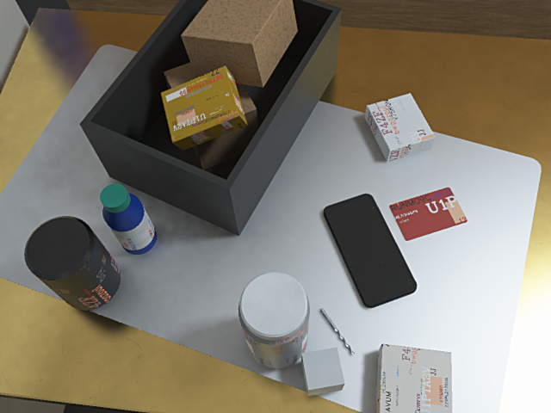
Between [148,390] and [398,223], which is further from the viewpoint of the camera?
[398,223]

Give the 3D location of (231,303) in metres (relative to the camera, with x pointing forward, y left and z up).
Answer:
(0.664, 0.053, -0.116)

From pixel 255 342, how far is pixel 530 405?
1.027 ft

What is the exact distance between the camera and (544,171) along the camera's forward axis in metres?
0.737

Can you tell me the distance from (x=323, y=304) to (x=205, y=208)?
0.602 ft

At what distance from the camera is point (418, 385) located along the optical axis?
58.7 cm

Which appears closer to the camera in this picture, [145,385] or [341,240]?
[145,385]

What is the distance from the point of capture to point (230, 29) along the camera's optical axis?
64.7cm

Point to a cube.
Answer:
[322,371]

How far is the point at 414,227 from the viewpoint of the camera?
70.3 cm

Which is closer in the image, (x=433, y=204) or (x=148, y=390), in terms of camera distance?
(x=148, y=390)

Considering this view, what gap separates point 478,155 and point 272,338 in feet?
1.345

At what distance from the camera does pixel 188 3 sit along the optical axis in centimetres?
74.4

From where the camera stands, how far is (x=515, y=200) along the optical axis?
0.717 metres

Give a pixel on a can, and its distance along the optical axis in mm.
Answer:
(72, 262), 575 mm

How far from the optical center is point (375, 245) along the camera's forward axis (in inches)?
26.95

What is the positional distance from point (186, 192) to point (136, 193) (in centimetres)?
10.7

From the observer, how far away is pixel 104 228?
716 mm

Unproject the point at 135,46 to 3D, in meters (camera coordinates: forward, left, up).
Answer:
(0.864, 0.217, 0.248)
